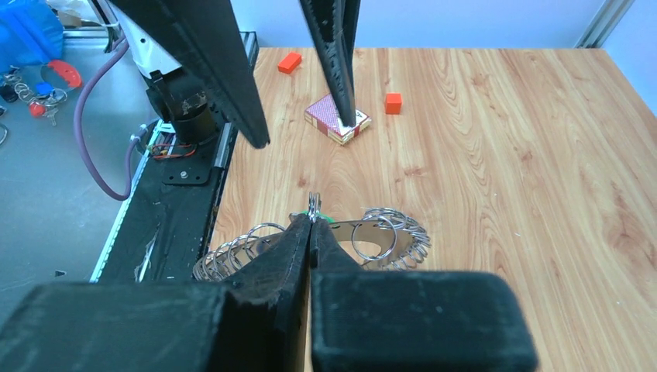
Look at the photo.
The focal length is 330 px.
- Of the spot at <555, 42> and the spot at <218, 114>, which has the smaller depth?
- the spot at <218, 114>
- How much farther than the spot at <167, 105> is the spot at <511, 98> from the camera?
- 16.3 centimeters
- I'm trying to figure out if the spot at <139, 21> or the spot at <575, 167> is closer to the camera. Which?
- the spot at <139, 21>
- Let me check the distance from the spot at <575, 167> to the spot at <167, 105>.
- 59.7 centimeters
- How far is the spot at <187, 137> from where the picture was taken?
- 51.0 centimeters
